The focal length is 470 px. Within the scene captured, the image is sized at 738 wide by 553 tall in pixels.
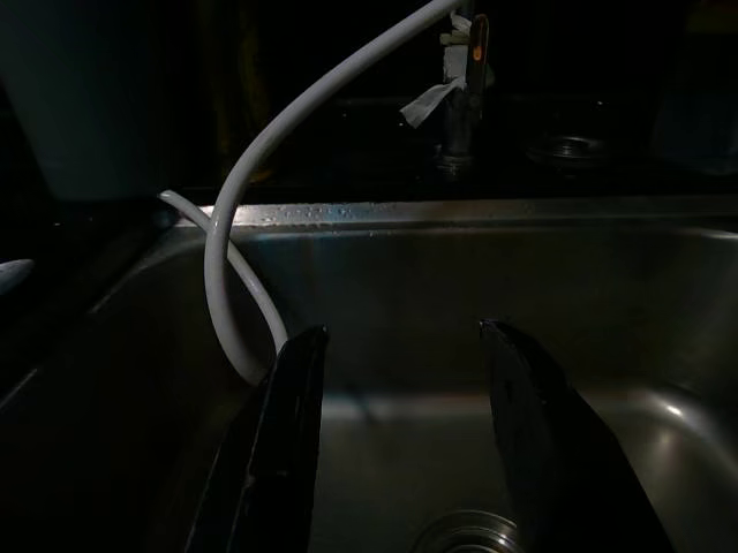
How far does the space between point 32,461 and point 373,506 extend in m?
0.25

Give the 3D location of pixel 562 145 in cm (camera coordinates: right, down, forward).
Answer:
(17.4, -10.9, 42.0)

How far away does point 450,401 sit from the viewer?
0.45m

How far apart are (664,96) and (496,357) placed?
0.42 m

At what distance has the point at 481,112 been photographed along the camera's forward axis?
357mm

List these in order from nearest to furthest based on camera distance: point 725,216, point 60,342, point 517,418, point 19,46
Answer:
point 517,418 < point 60,342 < point 19,46 < point 725,216

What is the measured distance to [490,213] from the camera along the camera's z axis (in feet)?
1.26

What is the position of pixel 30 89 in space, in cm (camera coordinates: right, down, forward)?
(-24.1, -12.6, 33.0)

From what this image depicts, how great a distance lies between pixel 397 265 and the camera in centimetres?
39.0

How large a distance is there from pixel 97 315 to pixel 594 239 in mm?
367

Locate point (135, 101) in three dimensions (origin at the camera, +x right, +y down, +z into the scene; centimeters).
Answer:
(-17.7, -12.5, 35.1)

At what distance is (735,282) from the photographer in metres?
0.36

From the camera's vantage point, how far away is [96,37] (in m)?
0.32

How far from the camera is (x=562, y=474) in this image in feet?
0.22

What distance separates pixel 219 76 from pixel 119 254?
0.16m

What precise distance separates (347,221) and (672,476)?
34.1 cm

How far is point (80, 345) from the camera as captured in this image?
0.27 meters

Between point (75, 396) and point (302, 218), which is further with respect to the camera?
point (302, 218)

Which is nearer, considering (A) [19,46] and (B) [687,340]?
(A) [19,46]

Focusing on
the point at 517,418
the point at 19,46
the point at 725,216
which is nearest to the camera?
the point at 517,418

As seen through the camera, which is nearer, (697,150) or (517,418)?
(517,418)

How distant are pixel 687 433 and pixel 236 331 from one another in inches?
15.40

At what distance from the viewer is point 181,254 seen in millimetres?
363
